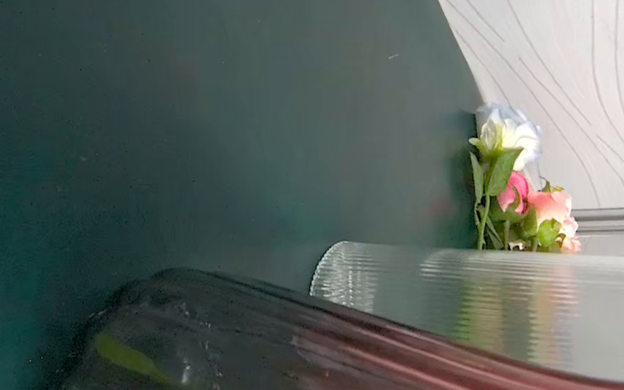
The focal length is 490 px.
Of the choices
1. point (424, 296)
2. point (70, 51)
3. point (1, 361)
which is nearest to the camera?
point (1, 361)

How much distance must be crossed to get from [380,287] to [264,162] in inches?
3.62

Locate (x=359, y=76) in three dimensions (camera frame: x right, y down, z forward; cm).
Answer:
(3.4, -8.4, 36.8)

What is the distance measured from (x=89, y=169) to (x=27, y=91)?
3.5cm

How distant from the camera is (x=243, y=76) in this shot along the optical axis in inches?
10.42

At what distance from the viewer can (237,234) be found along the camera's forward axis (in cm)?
25.3

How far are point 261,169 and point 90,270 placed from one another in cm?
11.1

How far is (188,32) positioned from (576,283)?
212mm

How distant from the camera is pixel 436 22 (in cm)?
51.0

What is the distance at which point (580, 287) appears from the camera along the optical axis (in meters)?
0.230

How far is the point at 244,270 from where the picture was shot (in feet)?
0.841

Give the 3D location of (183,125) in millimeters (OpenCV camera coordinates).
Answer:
(-62, -31, 228)

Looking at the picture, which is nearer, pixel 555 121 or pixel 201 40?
pixel 201 40

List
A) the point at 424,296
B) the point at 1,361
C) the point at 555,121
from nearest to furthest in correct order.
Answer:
the point at 1,361 → the point at 424,296 → the point at 555,121

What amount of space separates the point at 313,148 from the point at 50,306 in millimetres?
182

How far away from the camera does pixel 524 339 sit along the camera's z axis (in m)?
0.238

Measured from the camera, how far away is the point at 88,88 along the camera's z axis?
19.0 cm

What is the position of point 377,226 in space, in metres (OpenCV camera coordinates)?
(0.048, 0.022, 0.372)

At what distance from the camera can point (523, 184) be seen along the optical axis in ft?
1.794

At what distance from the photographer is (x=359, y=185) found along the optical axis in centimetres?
35.6

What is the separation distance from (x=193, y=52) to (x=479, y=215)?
0.395 m

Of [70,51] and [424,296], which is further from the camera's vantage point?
[424,296]

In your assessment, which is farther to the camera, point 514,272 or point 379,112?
point 379,112
